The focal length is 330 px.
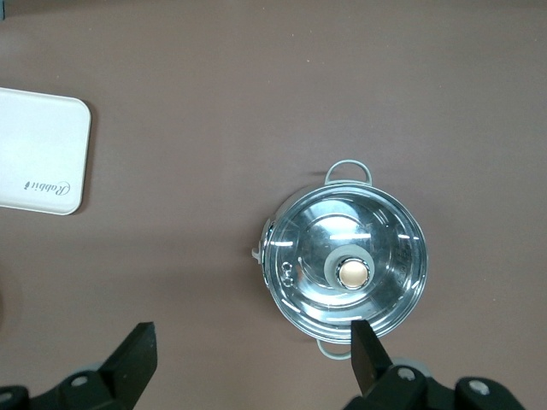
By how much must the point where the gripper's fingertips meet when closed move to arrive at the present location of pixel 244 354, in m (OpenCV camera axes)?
(-0.049, 0.226, 0.473)

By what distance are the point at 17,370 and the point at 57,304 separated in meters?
0.156

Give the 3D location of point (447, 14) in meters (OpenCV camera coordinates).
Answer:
(0.312, -0.348, 0.594)

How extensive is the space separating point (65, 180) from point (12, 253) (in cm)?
18.0

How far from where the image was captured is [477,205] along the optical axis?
61.2cm

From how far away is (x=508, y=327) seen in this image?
0.623 metres

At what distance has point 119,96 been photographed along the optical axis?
614 millimetres

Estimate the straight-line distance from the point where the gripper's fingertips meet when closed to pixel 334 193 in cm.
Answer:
36.5

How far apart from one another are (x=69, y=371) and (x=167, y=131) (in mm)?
508

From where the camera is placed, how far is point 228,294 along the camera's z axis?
63.1 centimetres

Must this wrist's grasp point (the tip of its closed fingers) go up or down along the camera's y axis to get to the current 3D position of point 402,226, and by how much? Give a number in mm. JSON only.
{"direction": "up", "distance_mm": 28}

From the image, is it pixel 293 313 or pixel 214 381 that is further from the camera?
pixel 214 381

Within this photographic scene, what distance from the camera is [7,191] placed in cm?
62.5

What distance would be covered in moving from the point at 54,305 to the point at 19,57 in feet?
1.559

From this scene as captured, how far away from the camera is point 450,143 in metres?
0.606

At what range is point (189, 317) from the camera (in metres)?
0.635

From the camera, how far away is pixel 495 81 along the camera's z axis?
59.8 centimetres

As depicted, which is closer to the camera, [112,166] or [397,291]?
[397,291]

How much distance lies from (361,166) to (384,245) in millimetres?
143

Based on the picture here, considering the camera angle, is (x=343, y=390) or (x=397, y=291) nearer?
(x=397, y=291)

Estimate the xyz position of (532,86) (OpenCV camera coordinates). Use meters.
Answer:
(0.469, -0.218, 0.597)

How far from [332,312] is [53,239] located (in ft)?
1.783

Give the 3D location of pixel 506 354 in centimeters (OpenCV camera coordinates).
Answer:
(44.1, 28.4, 62.6)

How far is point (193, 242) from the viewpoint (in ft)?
2.057

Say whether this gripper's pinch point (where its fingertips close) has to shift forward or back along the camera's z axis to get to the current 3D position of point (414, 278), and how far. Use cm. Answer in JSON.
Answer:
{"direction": "forward", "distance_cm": 34.7}
